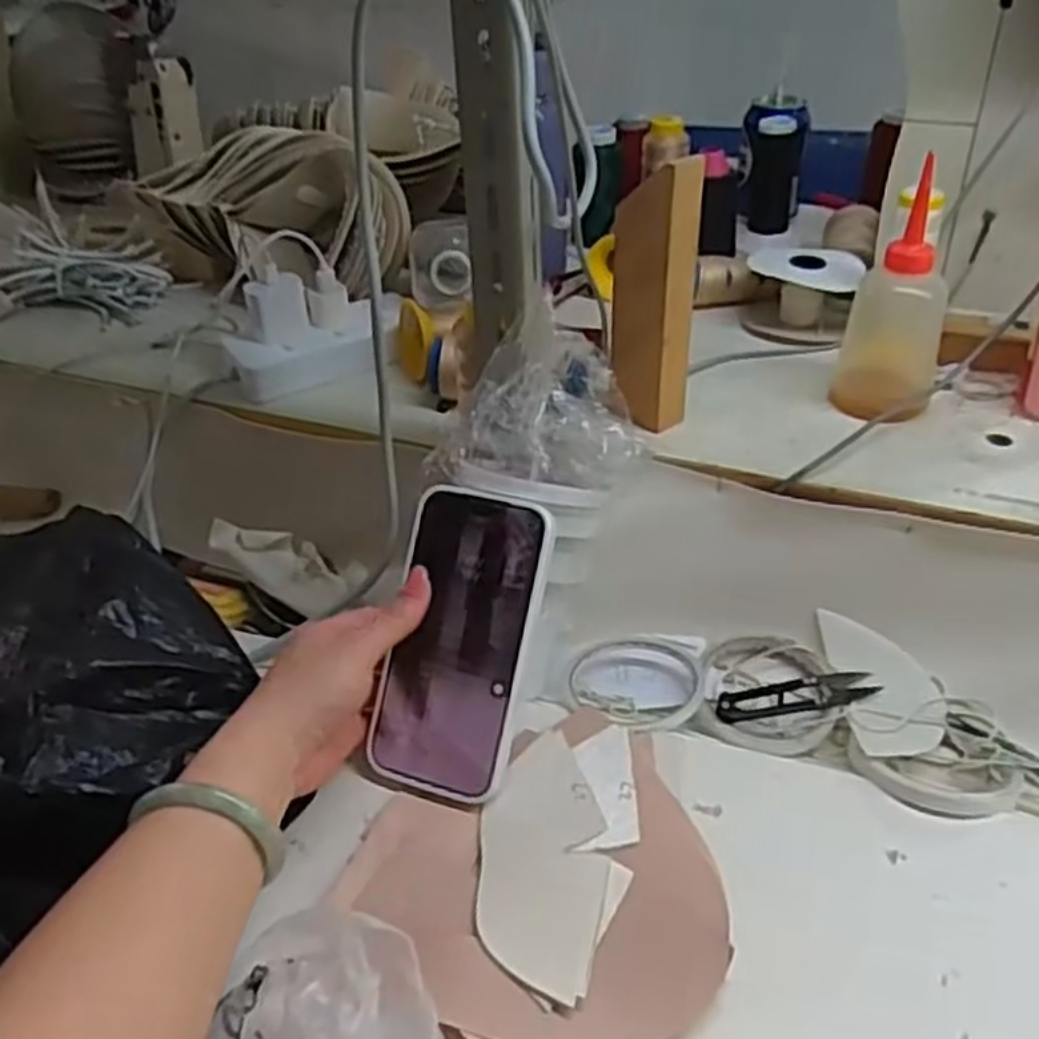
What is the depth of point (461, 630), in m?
0.53
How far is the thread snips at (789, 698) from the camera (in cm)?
59.1
